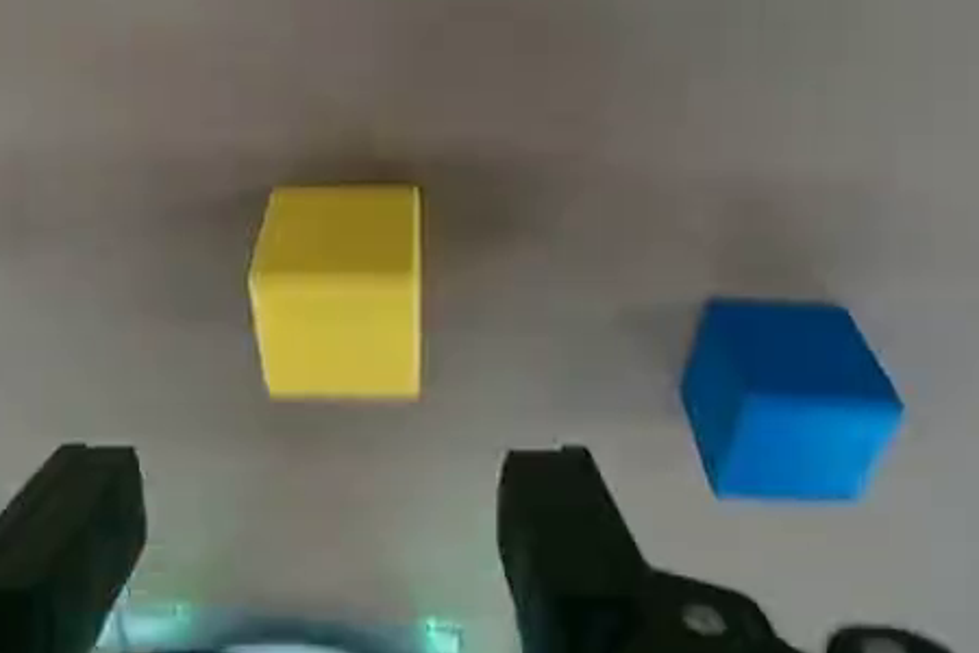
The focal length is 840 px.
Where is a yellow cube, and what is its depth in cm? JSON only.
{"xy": [336, 292], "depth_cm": 24.2}
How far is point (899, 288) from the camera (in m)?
0.296
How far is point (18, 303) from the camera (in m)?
0.317
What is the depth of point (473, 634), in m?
0.426
